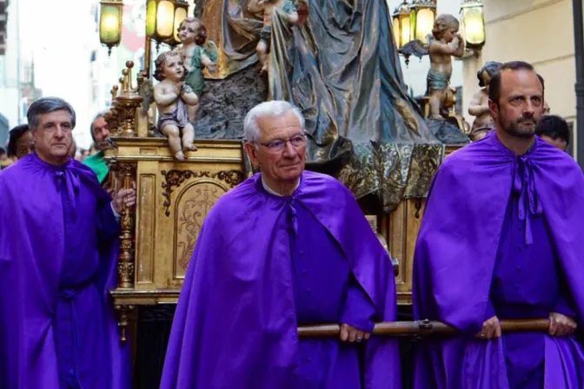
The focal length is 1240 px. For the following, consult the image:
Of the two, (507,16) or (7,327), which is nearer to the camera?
(7,327)

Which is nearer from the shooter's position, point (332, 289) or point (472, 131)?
point (332, 289)

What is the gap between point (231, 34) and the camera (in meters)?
9.82

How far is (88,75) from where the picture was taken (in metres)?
69.9

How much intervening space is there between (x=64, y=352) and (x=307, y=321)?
2507mm

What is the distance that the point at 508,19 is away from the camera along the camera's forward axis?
59.4 feet

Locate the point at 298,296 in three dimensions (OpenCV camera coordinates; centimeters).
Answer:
(3, 46, 554)

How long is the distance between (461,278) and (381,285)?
380 mm

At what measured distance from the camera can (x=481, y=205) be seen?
568cm

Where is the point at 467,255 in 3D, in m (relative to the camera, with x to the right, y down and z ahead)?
(0.79, 0.28, 5.62)

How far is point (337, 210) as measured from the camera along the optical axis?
569 centimetres

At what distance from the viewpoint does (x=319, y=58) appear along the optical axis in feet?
30.0

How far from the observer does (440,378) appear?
5773 mm

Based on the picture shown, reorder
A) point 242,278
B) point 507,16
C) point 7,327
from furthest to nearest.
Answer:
point 507,16 → point 7,327 → point 242,278

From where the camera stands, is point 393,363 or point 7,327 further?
point 7,327

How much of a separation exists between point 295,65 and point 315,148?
82cm

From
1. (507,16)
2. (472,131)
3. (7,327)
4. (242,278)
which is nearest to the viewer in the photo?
(242,278)

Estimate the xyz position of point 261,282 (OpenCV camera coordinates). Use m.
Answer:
(-0.14, 0.39, 5.44)

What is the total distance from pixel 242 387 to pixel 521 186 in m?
1.58

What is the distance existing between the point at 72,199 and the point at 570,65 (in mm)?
9872

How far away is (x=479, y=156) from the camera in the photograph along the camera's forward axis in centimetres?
577

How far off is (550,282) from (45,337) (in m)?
3.26

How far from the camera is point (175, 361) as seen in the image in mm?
5672
